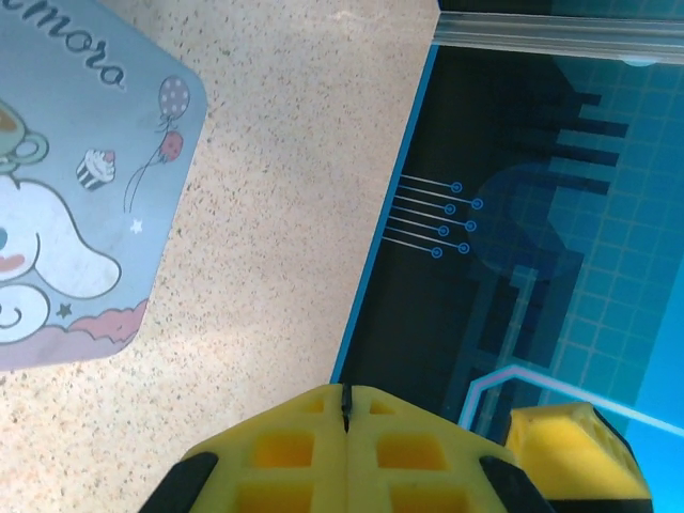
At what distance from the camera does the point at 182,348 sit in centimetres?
33.2

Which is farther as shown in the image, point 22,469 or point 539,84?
point 539,84

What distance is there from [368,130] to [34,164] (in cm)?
44.1

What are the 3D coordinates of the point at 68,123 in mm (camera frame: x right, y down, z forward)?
(-91, -44, 138)

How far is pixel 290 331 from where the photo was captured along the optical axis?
492 mm

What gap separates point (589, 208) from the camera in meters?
0.604

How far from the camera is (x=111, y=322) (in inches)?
6.92

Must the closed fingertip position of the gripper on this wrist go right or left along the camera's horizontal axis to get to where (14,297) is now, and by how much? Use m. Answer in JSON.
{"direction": "left", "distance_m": 0.111}

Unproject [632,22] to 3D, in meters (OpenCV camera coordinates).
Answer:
(0.404, -0.324, 0.573)

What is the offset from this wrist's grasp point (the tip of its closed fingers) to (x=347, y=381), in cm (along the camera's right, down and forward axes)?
(0.9, 18.3, 62.9)

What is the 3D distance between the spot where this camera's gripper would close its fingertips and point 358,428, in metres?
0.023

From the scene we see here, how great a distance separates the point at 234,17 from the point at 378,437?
30.3cm

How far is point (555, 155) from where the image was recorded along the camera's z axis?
62.9 centimetres

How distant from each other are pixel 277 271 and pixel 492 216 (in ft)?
1.274

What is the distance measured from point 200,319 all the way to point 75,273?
194mm

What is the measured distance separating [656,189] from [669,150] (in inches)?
2.25

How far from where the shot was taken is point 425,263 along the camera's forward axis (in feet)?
2.266

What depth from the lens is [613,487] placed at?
16.5cm

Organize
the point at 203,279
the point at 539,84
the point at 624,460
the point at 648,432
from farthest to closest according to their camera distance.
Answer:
1. the point at 539,84
2. the point at 648,432
3. the point at 203,279
4. the point at 624,460

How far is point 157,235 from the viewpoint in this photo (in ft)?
0.603

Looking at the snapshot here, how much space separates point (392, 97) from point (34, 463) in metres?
0.537

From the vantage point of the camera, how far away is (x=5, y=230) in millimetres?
130

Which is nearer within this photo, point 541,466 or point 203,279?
point 541,466

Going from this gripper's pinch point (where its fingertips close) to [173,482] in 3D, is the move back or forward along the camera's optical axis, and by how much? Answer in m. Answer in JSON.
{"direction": "back", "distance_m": 0.037}

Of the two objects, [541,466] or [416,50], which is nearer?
[541,466]

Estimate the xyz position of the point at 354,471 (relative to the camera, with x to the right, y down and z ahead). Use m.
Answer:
(0.002, 0.031, 0.060)

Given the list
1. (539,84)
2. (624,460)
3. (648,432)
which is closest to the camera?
(624,460)
